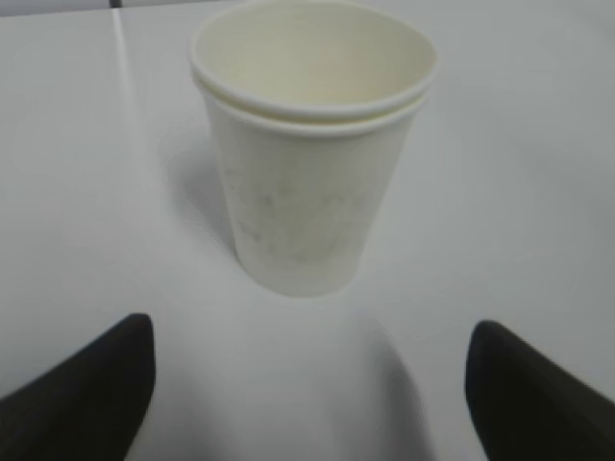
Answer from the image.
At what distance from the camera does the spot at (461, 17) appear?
It's 393 mm away.
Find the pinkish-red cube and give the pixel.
I don't see a pinkish-red cube.
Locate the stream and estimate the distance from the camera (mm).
I don't see any stream in this image.
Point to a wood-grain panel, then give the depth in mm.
This photo doesn't show any wood-grain panel.
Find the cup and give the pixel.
(312, 173)
